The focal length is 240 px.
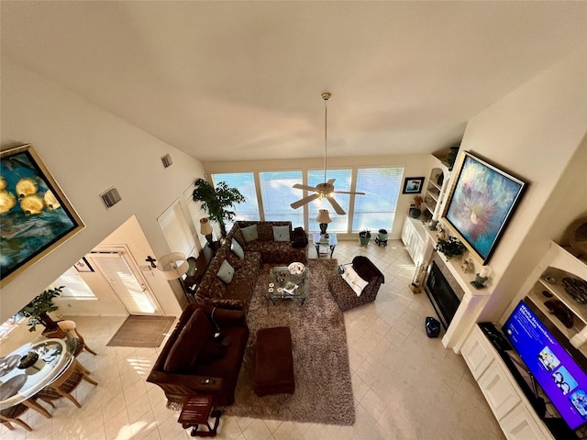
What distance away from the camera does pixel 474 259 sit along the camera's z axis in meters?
3.65

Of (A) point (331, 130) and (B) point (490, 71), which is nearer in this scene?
(B) point (490, 71)

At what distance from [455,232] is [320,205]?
137 inches

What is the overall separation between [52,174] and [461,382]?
6.10 metres

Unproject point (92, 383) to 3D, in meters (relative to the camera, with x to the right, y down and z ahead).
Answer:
(-3.34, 2.72, 3.94)

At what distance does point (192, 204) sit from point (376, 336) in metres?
4.92

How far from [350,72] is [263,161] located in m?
3.77

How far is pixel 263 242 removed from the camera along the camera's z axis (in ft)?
20.9

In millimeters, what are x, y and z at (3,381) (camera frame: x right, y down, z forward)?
(-4030, 2247, 3289)

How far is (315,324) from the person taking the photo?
4648 millimetres

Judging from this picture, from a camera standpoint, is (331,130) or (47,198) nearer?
(47,198)

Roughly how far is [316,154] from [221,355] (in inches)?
179

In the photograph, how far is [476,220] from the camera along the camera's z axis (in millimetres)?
3496

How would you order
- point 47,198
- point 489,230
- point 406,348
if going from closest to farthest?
point 47,198 < point 489,230 < point 406,348

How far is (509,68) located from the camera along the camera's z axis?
2523 mm

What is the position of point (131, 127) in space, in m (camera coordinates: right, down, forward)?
(-2.50, -1.42, 3.66)

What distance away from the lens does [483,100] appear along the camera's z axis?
3.22m

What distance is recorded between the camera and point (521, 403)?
279cm

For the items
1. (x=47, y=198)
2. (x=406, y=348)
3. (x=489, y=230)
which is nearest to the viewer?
(x=47, y=198)

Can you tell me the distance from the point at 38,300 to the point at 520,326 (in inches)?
275

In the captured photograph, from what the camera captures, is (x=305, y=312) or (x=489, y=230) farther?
(x=305, y=312)

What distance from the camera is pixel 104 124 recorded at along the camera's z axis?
314cm

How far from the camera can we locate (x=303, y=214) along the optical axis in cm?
684
